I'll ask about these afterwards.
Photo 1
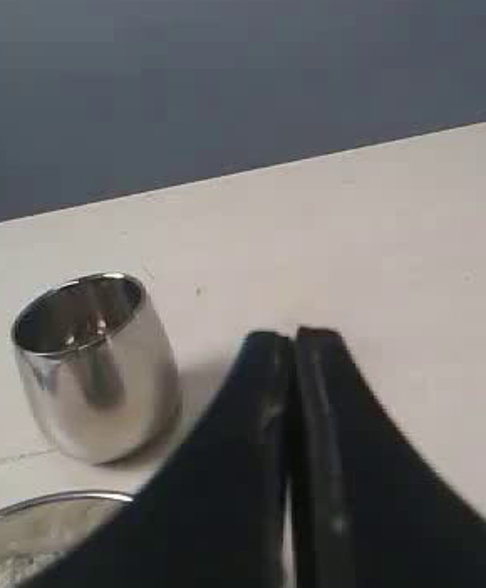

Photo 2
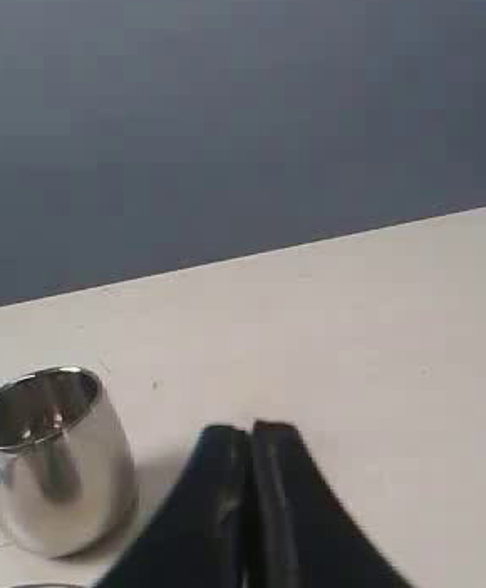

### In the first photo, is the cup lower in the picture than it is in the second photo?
no

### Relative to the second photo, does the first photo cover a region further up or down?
down

